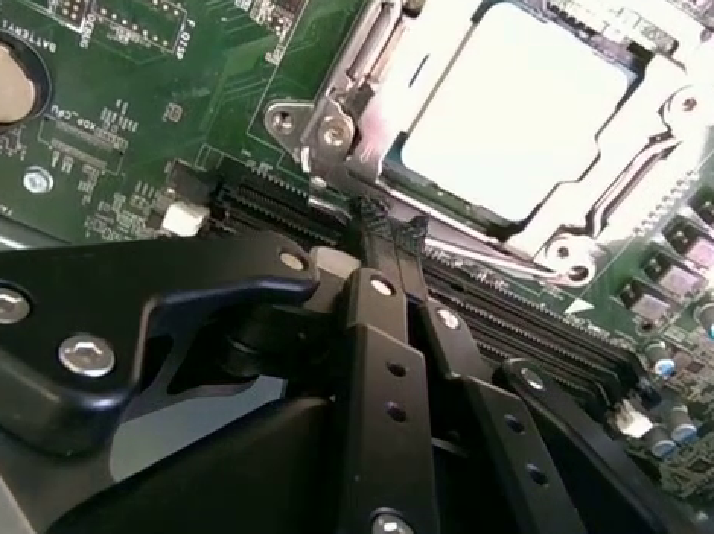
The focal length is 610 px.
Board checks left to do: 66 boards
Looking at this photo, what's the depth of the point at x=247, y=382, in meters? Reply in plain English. Its depth is about 0.108 meters.
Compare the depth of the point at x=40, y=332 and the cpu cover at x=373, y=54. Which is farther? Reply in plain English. Farther: the cpu cover at x=373, y=54
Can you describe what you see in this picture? A black robotic gripper is reaching over a green computer circuit board with a CPU socket, black memory slots and various small components.
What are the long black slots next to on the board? The long black slots are next to the metal-framed CPU socket.
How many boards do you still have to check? I still have 66 boards to check.
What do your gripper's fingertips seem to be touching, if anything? Seemingly a thin metal lever
